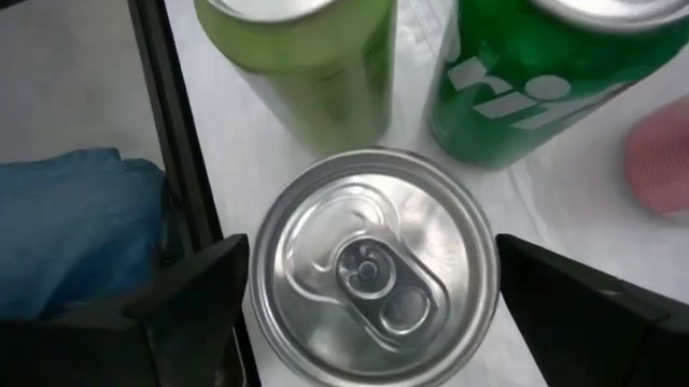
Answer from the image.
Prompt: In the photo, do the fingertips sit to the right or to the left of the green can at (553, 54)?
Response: Left.

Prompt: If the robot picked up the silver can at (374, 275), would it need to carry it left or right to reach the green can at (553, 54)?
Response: Right.

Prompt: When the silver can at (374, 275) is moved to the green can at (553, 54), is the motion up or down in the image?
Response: Up.

